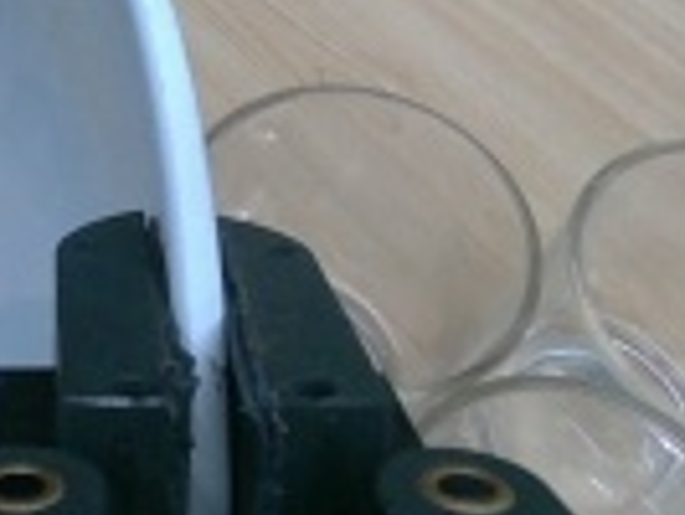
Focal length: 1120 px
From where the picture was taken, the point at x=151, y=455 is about 75 millimeters away.
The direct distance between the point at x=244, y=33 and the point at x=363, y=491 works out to 297 millimeters.
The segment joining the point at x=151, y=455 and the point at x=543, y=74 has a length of 320 millimeters.
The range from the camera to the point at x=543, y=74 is 379 millimeters.
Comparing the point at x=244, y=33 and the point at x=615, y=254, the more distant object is the point at x=244, y=33.
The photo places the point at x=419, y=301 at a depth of 304 millimeters.
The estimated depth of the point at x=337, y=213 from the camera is 284 millimeters.
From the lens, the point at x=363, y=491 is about 78 millimeters away.
